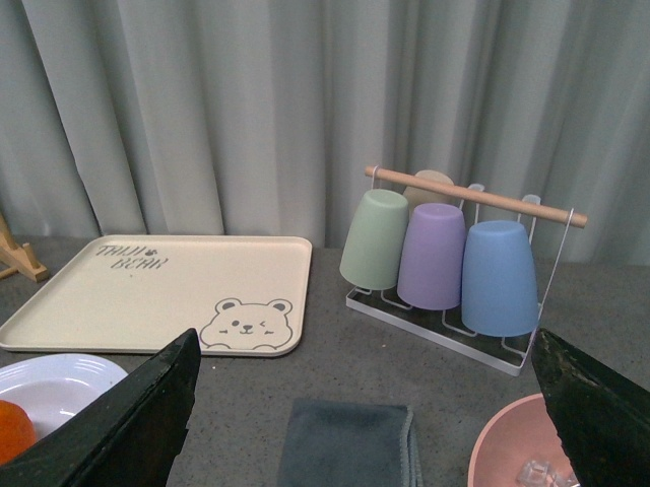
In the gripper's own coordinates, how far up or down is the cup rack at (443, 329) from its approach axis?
down by 0.262 m
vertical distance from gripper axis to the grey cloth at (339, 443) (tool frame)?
down by 0.267 m
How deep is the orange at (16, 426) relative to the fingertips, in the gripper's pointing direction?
~0.150 m
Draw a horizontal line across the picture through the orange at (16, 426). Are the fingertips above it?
yes
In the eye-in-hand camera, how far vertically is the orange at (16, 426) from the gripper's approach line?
down by 0.243 m
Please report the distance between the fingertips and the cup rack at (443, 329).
~0.421 m
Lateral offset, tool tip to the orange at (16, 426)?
left by 0.280 m
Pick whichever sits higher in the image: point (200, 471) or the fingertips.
the fingertips
